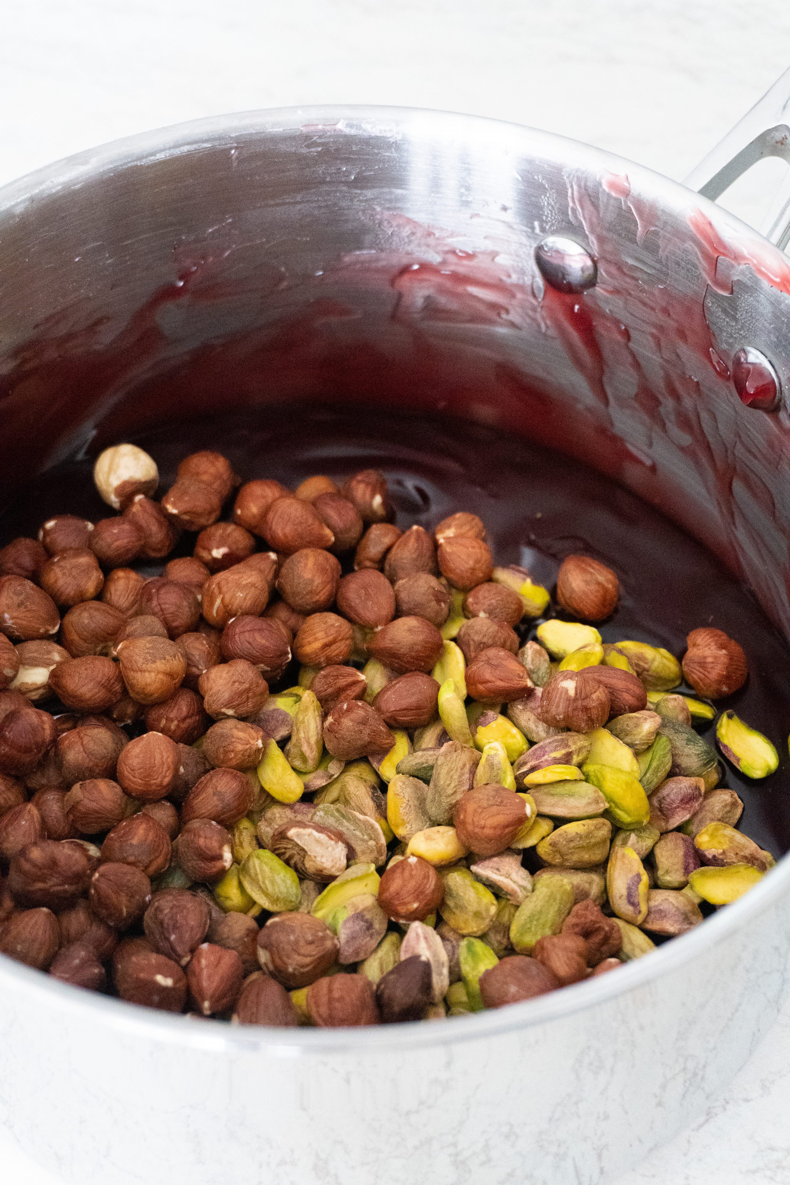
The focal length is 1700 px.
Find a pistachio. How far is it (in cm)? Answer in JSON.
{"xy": [724, 883], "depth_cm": 34.0}
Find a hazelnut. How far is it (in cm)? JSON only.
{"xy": [50, 873], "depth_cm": 33.1}
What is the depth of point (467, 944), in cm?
33.2
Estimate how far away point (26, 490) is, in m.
0.409
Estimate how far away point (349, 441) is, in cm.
43.1
